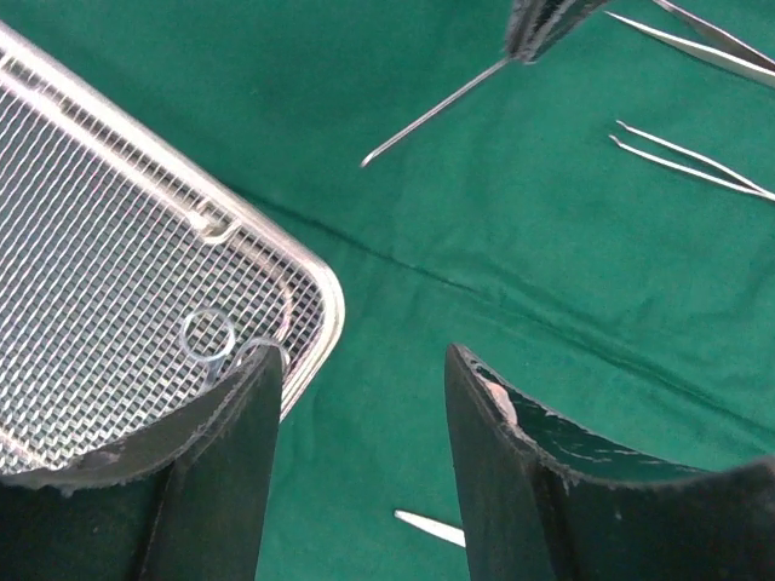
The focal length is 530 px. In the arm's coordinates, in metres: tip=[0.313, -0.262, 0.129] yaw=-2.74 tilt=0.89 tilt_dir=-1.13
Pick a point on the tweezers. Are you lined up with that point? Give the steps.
Tweezers: at (739, 59)
Where the gripper would land, going straight down: (376, 330)
Gap right in the image: about 0.180 m
Gap up in the image: about 0.132 m
Image right, in the arm's axes = (cos(yaw), sin(yaw)) = (cos(-2.74), sin(-2.74)) = (-0.920, -0.391)
Image up, in the arm's axes = (-sin(yaw), cos(yaw)) = (0.391, -0.920)
Move = gap right * image right + gap up * image up = 0.180 * (-0.920, -0.391) + 0.132 * (0.391, -0.920) = (-0.114, -0.192) m
Target = tip + move = (0.313, -0.262) + (-0.114, -0.192) = (0.199, -0.454) m
Distance to move = sqrt((-0.114)^2 + (-0.192)^2) = 0.223 m
Lined up (within 0.02 m)? 0.223 >= 0.02, so no
